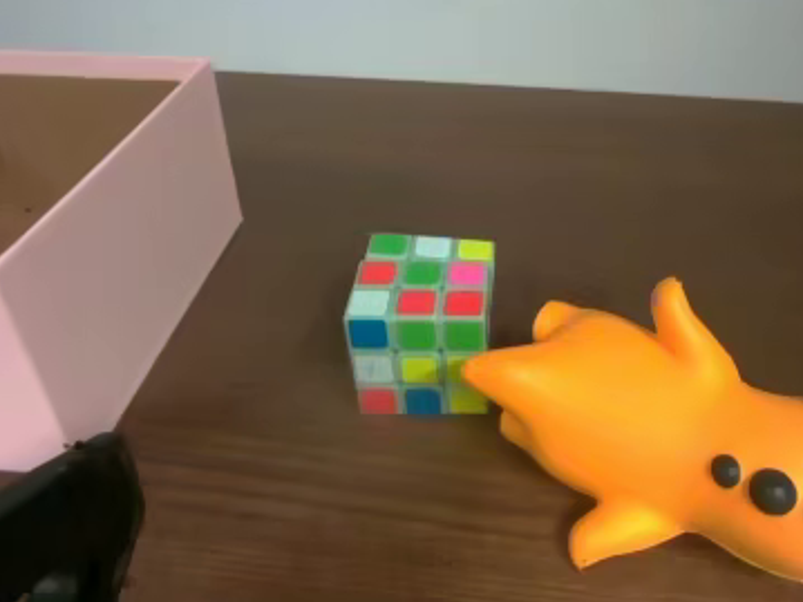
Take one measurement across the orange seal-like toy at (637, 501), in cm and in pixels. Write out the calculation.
Physical size ≈ 8.8 cm
Opposite edges: (582, 569), (739, 377)
Apparent size = sqrt((739 - 582)^2 + (569 - 377)^2) = 248 px
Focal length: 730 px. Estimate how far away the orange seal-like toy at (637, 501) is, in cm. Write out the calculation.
Depth = focal length * physical size / apparent size = 730 * 8.8 / 248 = 25.9 cm
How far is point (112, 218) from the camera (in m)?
0.299
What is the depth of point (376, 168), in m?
0.499
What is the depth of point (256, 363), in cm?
34.0
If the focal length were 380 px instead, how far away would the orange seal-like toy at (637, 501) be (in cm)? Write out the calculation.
Depth = focal length * physical size / apparent size = 380 * 8.8 / 248 = 13.5 cm
